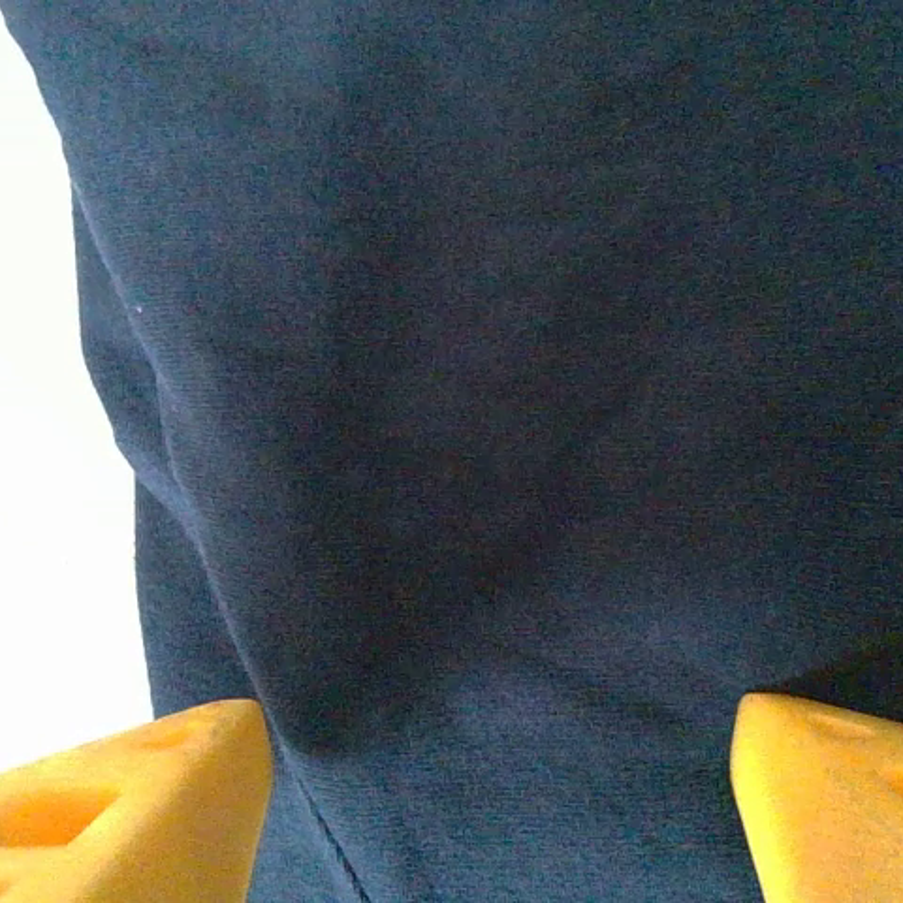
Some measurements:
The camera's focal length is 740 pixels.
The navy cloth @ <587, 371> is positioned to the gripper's right.
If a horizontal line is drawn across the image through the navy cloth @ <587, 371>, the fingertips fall below it.
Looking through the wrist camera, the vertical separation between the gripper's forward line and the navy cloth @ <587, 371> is 4 centimetres up.
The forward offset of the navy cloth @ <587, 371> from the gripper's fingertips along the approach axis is 3 centimetres.
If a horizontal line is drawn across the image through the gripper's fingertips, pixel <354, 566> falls above it.
